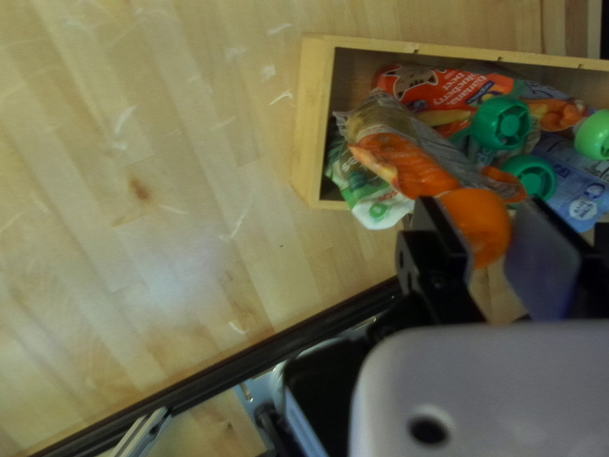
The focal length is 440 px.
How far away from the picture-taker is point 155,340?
0.42m

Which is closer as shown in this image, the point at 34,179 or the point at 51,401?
the point at 34,179

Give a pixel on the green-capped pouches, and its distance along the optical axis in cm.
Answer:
(603, 134), 27.6 cm

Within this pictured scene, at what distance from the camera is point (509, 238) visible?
0.16 meters

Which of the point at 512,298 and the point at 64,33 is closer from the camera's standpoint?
the point at 64,33

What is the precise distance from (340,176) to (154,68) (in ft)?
0.52

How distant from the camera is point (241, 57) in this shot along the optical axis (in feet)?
1.11

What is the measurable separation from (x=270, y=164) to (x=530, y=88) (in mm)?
212

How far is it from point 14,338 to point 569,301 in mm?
406

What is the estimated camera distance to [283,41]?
0.34 meters

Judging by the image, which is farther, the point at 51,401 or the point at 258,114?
the point at 51,401

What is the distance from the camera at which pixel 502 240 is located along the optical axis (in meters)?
0.16

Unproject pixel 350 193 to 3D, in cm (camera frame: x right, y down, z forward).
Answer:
(3.1, -2.3, 29.2)

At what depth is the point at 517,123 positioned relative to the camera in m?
0.26

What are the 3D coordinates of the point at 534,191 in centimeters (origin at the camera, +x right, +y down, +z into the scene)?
(13.8, -2.2, 26.6)

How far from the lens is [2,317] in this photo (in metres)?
0.36

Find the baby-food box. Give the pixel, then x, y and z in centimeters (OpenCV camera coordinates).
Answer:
[313,127], at (0.7, -7.7, 33.4)

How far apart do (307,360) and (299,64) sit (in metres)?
0.29

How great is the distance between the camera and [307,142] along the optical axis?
0.34 meters

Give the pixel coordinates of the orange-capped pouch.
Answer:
[406, 165]
